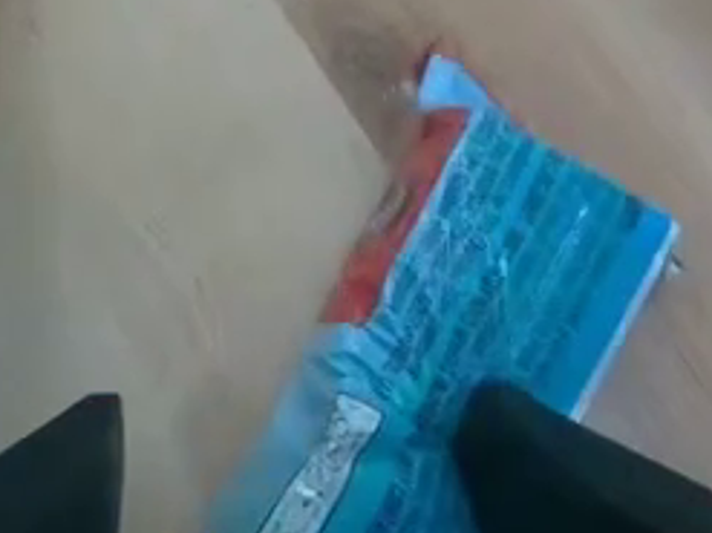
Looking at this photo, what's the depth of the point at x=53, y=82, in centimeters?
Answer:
12.5 centimeters
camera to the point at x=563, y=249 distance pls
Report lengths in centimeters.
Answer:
11.1 centimeters
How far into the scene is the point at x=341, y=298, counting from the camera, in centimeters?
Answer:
11.4 centimeters
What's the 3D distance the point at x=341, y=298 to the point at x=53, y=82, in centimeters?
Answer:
5.1 centimeters
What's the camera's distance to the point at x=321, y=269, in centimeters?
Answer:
12.0 centimeters
